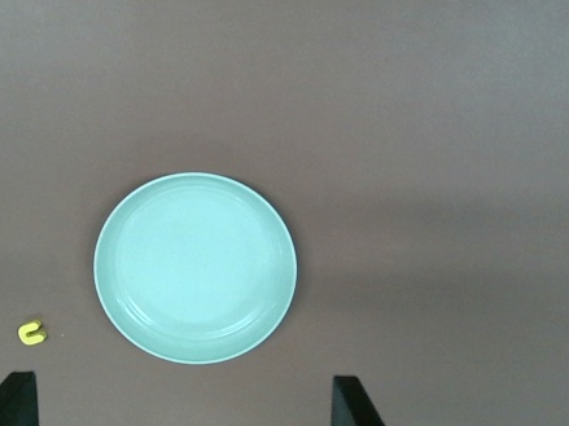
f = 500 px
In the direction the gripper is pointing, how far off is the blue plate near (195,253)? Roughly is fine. 34 cm
